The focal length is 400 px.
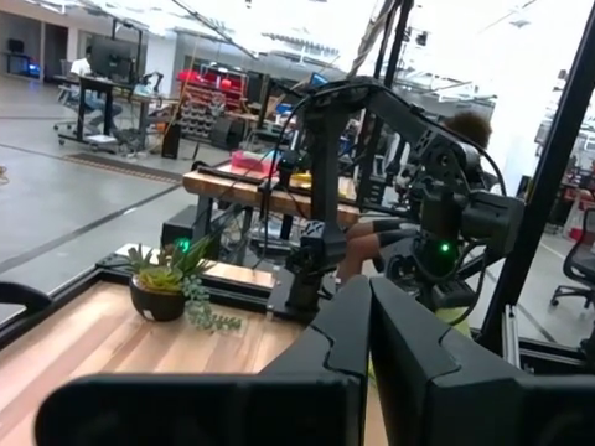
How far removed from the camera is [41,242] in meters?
2.78

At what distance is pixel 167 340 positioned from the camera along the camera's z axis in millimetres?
611

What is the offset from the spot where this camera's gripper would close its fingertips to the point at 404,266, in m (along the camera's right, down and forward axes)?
(0.143, 0.047, 0.495)

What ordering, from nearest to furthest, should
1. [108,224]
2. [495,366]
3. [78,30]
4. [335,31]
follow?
[495,366] → [108,224] → [335,31] → [78,30]

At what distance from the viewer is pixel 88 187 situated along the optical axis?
4099 millimetres

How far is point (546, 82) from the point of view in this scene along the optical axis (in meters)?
4.19

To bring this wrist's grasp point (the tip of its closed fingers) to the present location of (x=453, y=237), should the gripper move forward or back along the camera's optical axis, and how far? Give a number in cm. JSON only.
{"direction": "forward", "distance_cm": 45.7}

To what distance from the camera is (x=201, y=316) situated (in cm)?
66.0

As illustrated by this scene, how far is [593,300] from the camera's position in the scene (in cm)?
330.7

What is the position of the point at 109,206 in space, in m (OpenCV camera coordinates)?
(-1.640, -0.147, 3.709)

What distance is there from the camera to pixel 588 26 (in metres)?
0.57

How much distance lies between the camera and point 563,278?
12.752 feet

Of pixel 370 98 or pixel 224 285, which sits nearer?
pixel 370 98

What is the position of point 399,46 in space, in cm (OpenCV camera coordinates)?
(41.6, -71.7, 159.5)

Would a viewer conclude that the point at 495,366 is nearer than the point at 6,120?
Yes

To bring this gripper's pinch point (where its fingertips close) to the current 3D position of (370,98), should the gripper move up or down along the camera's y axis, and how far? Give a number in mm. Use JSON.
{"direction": "up", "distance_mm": 227}

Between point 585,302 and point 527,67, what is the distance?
2615 mm

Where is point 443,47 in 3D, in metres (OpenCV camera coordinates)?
(1.688, -2.035, 4.502)

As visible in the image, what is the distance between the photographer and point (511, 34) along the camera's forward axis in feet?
13.93

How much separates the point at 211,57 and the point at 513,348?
5.02 meters

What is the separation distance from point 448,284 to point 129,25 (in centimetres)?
541.5

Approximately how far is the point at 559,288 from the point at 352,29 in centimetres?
352.0

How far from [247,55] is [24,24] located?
9.019 feet

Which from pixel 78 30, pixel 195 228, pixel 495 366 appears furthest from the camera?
pixel 78 30

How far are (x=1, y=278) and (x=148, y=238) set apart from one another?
1.01 meters

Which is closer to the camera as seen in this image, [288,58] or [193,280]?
[193,280]

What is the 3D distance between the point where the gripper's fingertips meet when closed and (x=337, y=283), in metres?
0.67
